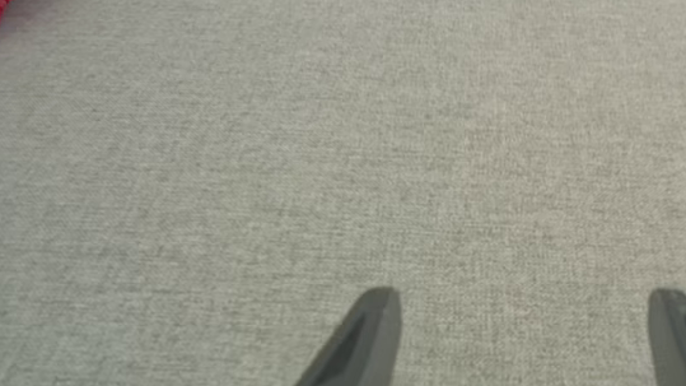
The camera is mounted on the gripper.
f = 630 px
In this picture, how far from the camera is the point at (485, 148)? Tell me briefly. Depth: 191mm.
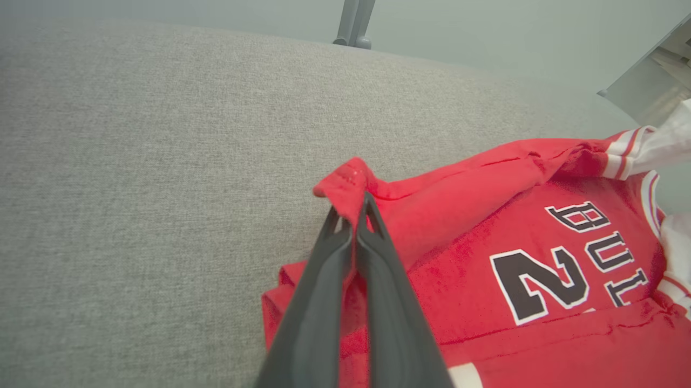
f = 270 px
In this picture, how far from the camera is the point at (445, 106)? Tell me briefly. Depth: 276mm.
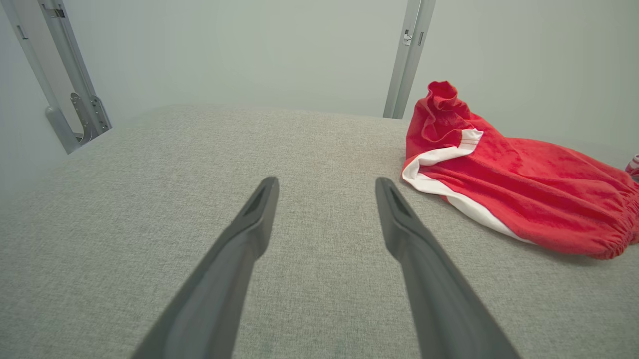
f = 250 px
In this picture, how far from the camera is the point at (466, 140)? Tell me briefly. Depth: 275mm.
